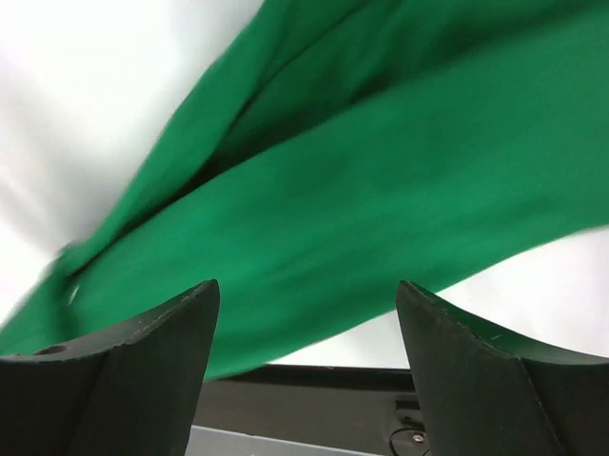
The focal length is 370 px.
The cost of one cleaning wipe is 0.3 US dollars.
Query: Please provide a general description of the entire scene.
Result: A large piece of green fabric lies diagonally across a white surface, with some folds along its upper side. Two black gripper fingers appear at the lower left and lower right. Beyond the edge of the white surface, a dark strip is visible between the fingers.
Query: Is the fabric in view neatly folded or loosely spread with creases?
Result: Loosely spread with creases
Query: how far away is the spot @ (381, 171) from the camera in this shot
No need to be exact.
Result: 0.19 m
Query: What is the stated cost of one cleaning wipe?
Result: 0.3 US dollars
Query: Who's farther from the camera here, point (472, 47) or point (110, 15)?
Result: Point (110, 15)
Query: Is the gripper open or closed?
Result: The gripper is open.
